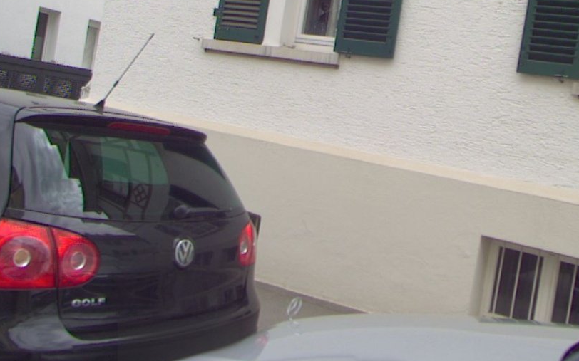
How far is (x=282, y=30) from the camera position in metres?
6.44

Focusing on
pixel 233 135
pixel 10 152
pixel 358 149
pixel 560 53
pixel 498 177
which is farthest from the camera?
pixel 233 135

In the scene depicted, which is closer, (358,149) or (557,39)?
(557,39)

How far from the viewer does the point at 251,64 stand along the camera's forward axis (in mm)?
6633

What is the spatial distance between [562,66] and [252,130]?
114 inches

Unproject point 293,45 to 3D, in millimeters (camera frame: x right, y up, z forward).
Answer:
(47, 1223, 6546)

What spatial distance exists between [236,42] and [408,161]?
7.37ft

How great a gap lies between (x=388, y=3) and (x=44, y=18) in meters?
12.2

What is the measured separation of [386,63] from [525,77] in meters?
1.20

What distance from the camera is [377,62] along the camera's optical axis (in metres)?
5.85

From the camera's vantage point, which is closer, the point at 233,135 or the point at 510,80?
the point at 510,80

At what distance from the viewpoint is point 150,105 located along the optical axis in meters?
7.37

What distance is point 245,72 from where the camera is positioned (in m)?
6.68

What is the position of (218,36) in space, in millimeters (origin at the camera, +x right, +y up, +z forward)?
(-671, 1332, 6789)

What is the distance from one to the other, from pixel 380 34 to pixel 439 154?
3.52 feet

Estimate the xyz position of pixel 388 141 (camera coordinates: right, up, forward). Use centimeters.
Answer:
(83, 31, 579)

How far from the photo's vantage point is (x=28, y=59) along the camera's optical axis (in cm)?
1351

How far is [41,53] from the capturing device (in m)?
15.8

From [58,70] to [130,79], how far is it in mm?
6816

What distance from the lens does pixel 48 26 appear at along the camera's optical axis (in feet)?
52.3

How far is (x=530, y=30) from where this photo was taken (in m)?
4.98

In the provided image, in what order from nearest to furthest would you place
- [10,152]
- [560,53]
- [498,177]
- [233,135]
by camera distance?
1. [10,152]
2. [560,53]
3. [498,177]
4. [233,135]

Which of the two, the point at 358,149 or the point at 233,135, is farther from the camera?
the point at 233,135
